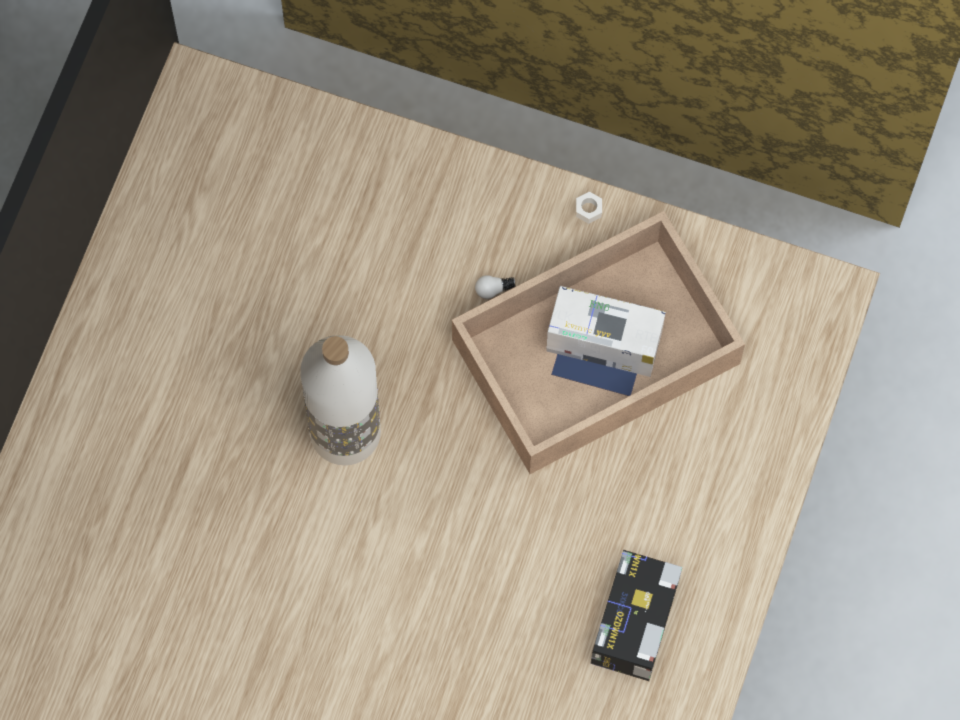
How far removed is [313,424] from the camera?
12.407 ft

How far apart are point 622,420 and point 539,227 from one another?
0.930 feet

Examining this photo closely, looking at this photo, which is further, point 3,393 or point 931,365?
point 931,365

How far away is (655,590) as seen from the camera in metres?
3.77

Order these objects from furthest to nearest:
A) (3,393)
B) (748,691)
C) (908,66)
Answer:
(748,691)
(908,66)
(3,393)

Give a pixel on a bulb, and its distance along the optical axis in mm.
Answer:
(493, 286), 3937 mm

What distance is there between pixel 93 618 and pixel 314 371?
44.3 centimetres

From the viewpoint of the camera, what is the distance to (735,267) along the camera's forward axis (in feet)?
13.04

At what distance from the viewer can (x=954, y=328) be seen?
4670 mm

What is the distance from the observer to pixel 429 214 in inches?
157.33

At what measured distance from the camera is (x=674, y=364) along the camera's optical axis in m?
3.93

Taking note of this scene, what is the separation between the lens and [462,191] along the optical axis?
4.01 metres

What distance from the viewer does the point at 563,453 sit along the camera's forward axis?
3878 mm

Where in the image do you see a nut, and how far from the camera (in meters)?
(588,199), 3.991 meters

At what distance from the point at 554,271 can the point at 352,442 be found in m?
0.33

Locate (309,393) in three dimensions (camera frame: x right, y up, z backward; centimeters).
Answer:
(-19.8, -3.9, -367.1)

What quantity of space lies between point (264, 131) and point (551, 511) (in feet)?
2.04

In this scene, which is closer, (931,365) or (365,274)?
(365,274)

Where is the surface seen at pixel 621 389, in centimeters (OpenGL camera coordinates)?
(17.6, -3.7, -391.5)
